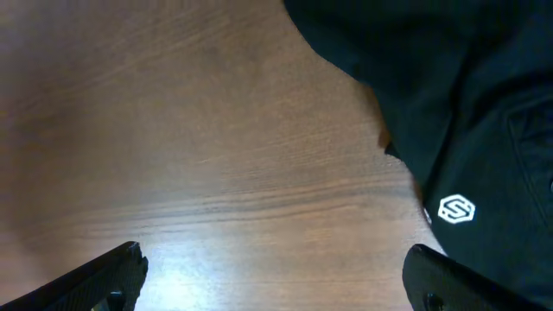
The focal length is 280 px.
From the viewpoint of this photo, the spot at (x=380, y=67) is 0.18m away.
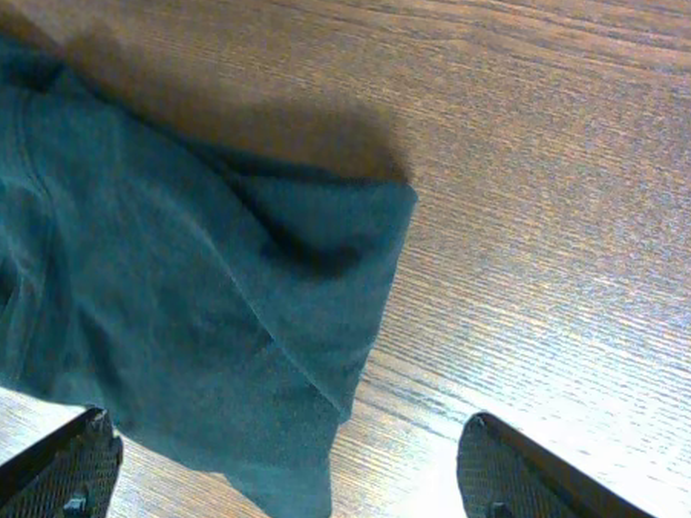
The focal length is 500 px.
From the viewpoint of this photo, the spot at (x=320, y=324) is 0.22m away.
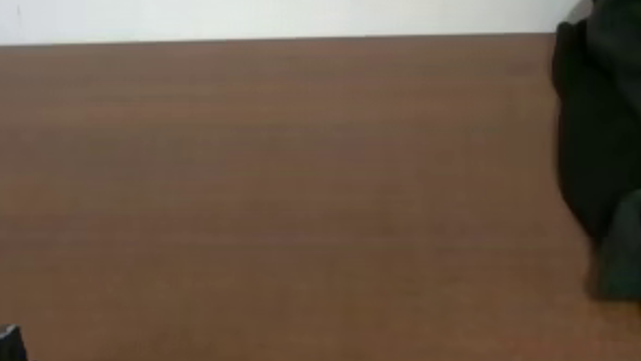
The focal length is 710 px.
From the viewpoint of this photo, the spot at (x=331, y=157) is 0.46m away.
